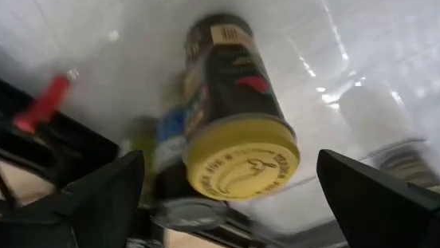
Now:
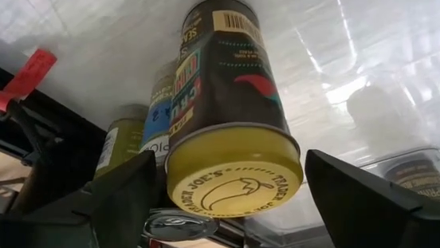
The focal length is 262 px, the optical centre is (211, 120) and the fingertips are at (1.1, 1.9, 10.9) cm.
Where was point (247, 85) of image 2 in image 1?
[246, 85]
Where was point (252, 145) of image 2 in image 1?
[254, 131]
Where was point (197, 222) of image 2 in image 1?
[212, 210]
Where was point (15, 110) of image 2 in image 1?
[42, 130]
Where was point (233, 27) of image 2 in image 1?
[230, 39]
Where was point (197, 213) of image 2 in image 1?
[215, 197]
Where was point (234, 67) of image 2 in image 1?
[234, 72]
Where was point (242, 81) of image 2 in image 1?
[242, 83]
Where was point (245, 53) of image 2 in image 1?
[242, 60]
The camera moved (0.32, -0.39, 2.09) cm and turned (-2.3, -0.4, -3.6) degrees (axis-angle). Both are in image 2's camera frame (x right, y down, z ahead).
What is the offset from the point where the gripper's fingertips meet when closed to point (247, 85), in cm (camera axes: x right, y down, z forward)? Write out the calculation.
Same point in image 1: (246, 85)
Lens distortion: small
Without the rotation = (246, 85) rotated by (2.3, 0.4, 3.6) degrees = (251, 77)
Parallax in y = 77 - 85 = -8 px, too small to triangulate
Depth by eye ~ 9.6 cm
Right of the camera = (x - centre x) * depth / focal length = (247 - 211) * 9.6 / 262 = 1.3 cm
Down from the camera = (y - centre y) * depth / focal length = (85 - 120) * 9.6 / 262 = -1.3 cm
Offset = (right, down, depth) - fingertips = (1.3, -1.3, 9.6) - (1.1, 1.9, 10.9) = (0.2, -3.2, -1.3) cm
Would the fingertips close on that exact spot? no
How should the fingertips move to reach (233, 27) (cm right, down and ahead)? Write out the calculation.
Same point in image 1: (230, 39)
Lens distortion: small
Without the rotation = (230, 39) rotated by (2.3, 0.4, 3.6) degrees = (238, 29)
Parallax in x = 238 - 233 = 5 px, too small to triangulate
Depth by eye ~ 12.4 cm
Right of the camera = (x - centre x) * depth / focal length = (233 - 211) * 12.4 / 262 = 1.0 cm
Down from the camera = (y - centre y) * depth / focal length = (27 - 120) * 12.4 / 262 = -4.4 cm
Offset = (right, down, depth) - fingertips = (1.0, -4.4, 12.4) - (1.1, 1.9, 10.9) = (-0.1, -6.3, 1.5) cm
Would the fingertips close on that exact spot? no
